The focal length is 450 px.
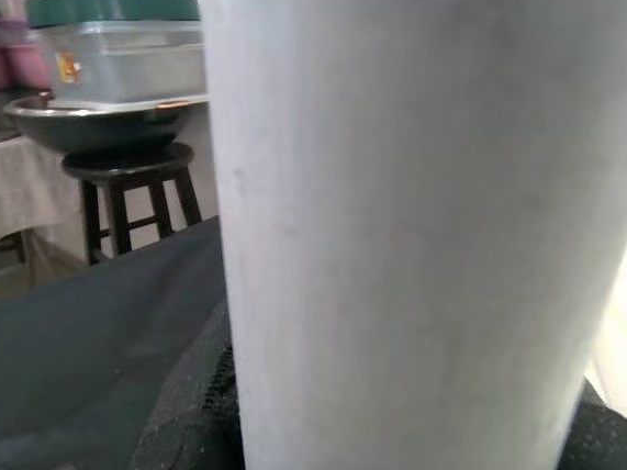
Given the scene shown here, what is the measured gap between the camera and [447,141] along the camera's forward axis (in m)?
0.04

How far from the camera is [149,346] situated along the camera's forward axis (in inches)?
12.86

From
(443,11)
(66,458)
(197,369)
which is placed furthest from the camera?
(66,458)

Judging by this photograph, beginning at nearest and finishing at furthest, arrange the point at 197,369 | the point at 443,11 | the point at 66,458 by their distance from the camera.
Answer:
the point at 443,11
the point at 197,369
the point at 66,458

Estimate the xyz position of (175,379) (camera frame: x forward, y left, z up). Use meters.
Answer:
(0.066, 0.020, -0.021)

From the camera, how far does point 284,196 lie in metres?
0.05

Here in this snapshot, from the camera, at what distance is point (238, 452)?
62 millimetres

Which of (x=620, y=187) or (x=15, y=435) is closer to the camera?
(x=620, y=187)

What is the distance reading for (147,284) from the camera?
399 millimetres

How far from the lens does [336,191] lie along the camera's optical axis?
0.155 ft

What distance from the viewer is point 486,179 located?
0.04 m

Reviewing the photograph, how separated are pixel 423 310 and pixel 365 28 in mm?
31

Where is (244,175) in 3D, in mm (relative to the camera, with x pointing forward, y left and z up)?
(52, 8, 7)

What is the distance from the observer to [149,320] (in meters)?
0.35

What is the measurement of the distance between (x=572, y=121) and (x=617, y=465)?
0.05 metres

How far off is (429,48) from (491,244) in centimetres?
2.1

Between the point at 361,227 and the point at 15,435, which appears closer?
the point at 361,227

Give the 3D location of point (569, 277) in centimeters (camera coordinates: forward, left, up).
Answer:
(5.1, -3.0, -0.5)

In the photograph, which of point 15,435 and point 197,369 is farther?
point 15,435

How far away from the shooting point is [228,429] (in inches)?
2.41

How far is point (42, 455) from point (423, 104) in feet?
0.95

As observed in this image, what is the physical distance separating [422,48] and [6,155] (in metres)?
1.06
